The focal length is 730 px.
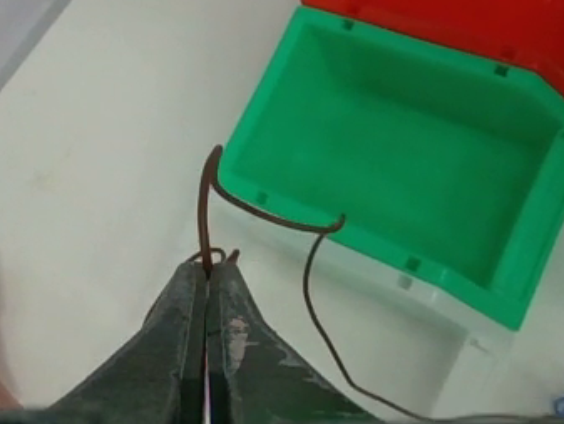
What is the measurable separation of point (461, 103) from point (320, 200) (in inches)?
4.16

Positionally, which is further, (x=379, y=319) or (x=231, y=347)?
(x=379, y=319)

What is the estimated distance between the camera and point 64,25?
0.57 metres

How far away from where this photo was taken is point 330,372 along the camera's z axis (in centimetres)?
44.3

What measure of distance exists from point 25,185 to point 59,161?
3.2cm

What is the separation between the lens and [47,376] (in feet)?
1.62

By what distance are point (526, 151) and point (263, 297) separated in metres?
0.18

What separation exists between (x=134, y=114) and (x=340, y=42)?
0.586 ft

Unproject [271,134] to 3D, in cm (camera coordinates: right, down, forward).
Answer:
(-0.7, -4.7, 43.6)

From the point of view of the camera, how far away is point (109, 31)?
558 millimetres

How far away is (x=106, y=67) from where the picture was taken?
549 mm

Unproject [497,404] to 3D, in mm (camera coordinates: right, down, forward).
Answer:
(118, 106, 416)

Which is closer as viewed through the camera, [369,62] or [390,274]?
[390,274]

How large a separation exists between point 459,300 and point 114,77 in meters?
0.31

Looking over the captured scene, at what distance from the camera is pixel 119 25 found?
556 mm

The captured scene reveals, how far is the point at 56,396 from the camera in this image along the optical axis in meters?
0.49

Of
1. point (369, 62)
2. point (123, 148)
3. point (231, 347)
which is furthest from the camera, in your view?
point (123, 148)

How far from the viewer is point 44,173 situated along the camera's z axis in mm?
538

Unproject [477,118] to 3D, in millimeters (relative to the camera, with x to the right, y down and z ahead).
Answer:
(115, -56, 439)

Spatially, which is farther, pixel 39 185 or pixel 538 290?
pixel 39 185

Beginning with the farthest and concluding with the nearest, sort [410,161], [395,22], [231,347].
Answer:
[410,161] > [395,22] > [231,347]

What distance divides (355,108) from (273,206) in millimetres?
120

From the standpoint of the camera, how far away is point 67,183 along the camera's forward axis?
53.0 cm
